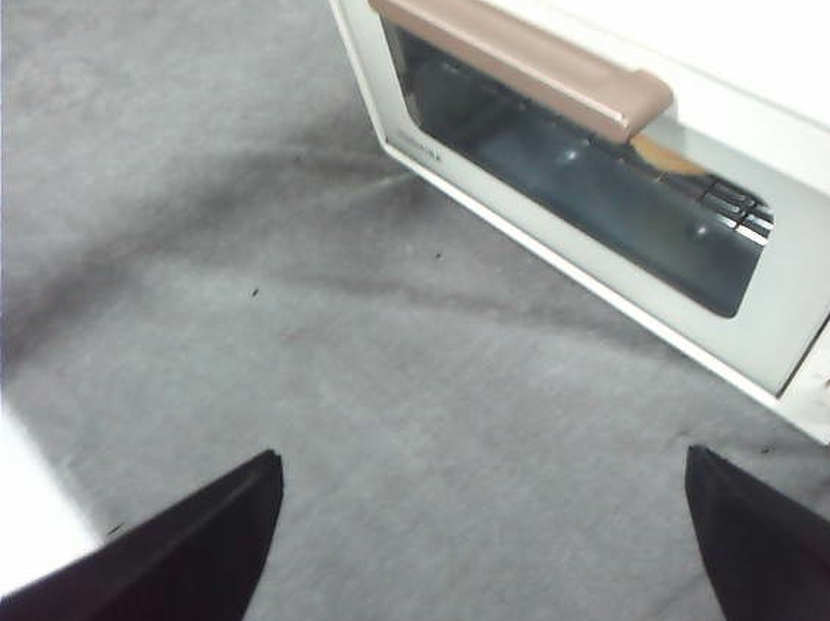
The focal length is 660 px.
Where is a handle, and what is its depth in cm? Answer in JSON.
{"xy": [608, 99], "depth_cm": 23.1}
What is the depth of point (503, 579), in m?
0.33
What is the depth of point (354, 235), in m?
0.46
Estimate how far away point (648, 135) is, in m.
0.26
